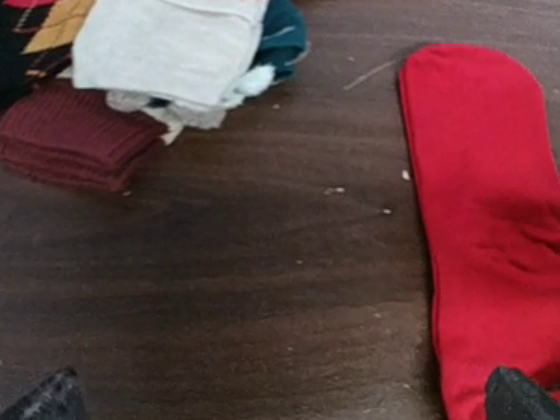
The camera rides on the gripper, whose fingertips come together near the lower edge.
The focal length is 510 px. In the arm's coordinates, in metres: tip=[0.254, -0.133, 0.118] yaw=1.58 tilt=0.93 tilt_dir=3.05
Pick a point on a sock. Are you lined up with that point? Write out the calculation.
Sock: at (514, 304)
Spot straight below the gripper: (256, 396)
Error right in the image ~ 0.115 m
Error up in the image ~ 0.034 m
Image right, in the arm's axes = (cos(yaw), sin(yaw)) = (cos(1.58), sin(1.58)) = (-0.009, 1.000)
Image up, in the arm's axes = (-sin(yaw), cos(yaw)) = (-1.000, -0.009)
Move = error right * image right + error up * image up = 0.115 * (-0.009, 1.000) + 0.034 * (-1.000, -0.009) = (-0.035, 0.115) m
New position = tip + move = (0.254, -0.133) + (-0.035, 0.115) = (0.219, -0.018) m
Length of the move = sqrt((-0.035)**2 + 0.115**2) = 0.120 m
Lined up (within 0.02 m)? 0.120 >= 0.02, so no
